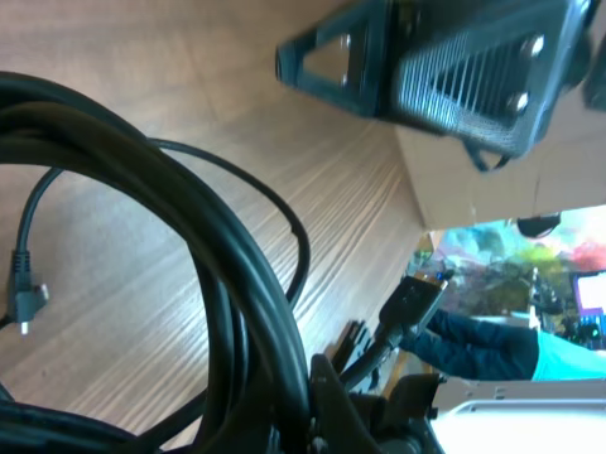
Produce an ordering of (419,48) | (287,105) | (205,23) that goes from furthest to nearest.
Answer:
1. (287,105)
2. (205,23)
3. (419,48)

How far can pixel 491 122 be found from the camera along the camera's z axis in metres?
0.165

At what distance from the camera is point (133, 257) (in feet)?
1.128

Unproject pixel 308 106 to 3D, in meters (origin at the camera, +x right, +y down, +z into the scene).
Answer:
(0.008, -0.174, 0.591)

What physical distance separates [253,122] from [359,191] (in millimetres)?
259

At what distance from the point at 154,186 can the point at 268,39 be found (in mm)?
520

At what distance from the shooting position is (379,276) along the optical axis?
71.1 centimetres

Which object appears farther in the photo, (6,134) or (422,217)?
(422,217)

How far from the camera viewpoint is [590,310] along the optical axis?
2.081 meters

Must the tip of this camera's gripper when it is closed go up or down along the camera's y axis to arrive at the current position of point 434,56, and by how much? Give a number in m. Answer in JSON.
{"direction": "up", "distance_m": 0.094}

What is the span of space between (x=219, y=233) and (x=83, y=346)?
0.294m

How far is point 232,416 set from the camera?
64 millimetres

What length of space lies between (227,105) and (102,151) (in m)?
0.408

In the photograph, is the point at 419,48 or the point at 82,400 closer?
the point at 419,48

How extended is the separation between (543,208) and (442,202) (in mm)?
191

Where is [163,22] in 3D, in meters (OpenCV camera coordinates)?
(-0.137, -0.202, 0.399)

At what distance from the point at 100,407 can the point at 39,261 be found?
12.0 cm

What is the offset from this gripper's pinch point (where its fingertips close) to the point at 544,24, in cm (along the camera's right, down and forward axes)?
(9.2, -11.0, 5.7)

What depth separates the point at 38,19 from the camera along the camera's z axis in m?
0.304

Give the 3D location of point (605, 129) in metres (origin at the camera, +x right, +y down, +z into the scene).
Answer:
(0.519, -0.168, 0.702)

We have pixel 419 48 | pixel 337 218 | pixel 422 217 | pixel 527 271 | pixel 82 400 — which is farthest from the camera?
pixel 527 271

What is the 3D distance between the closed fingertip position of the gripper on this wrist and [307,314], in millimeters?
441

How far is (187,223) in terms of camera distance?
0.217ft

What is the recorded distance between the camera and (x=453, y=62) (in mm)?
148

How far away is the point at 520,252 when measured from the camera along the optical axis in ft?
7.534

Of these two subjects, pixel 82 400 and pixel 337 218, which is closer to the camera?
pixel 82 400

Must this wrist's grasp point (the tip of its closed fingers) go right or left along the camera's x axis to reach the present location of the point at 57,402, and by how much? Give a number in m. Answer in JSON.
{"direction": "left", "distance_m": 0.171}
